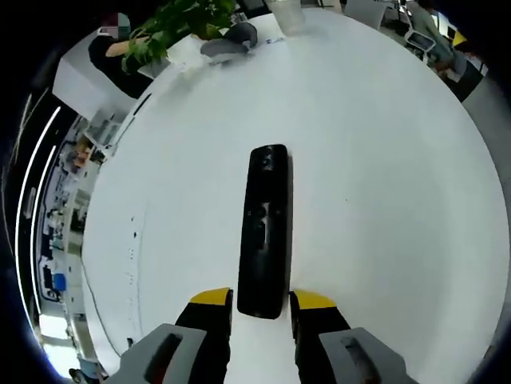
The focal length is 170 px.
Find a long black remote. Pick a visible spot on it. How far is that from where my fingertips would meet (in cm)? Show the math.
Where the fingertips would meet: pixel (261, 271), depth ~ 12.4 cm
Long black remote: pixel (261, 278), depth ~ 11.8 cm
Ahead = object depth - fingertip depth = 11.8 - 12.4 = -0.6 cm
Right of the fingertips ~ 0.0 cm
Down from the fingertips ~ 0.3 cm
Distance = sqrt(ahead**2 + right**2 + down**2) = sqrt((-0.6)**2 + 0.0**2 + 0.3**2) = 0.7 cm
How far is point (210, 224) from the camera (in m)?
0.167
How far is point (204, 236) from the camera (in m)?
0.165
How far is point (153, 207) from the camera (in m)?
0.211
